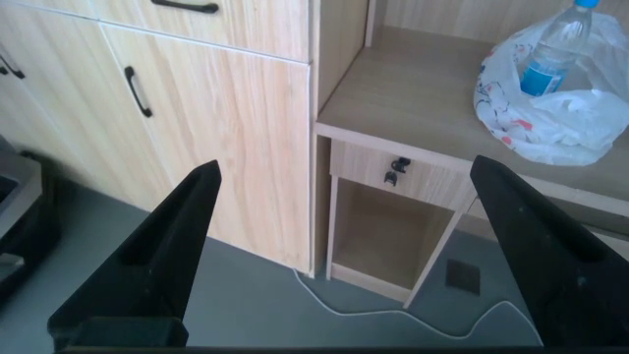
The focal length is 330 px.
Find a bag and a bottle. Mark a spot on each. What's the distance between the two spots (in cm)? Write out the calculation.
Bag: pixel (560, 127), depth ≈ 48.5 cm
Bottle: pixel (566, 33), depth ≈ 49.7 cm
Gap across the image ≈ 14.5 cm
Depth gap = 49.7 - 48.5 = 1.2 cm
Total distance = sqrt(gap across the image^2 + depth gap^2) = sqrt(14.5^2 + 1.2^2) = 14.5 cm
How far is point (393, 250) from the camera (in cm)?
103.9
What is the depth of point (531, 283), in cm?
9.6
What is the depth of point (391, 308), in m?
1.052
